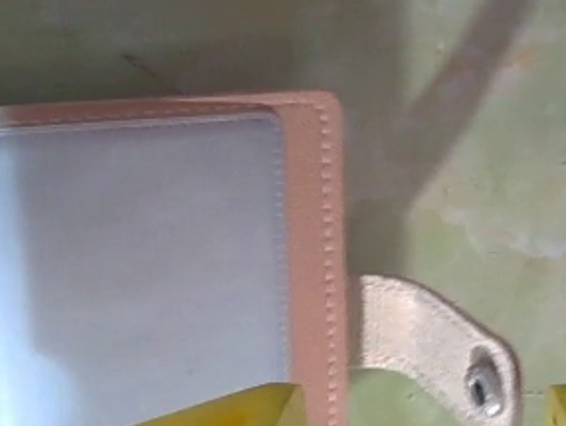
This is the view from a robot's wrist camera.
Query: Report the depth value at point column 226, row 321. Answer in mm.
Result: 153 mm.
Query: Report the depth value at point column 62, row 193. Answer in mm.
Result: 137 mm.
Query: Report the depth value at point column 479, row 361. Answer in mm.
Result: 142 mm.
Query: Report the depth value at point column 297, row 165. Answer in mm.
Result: 150 mm.
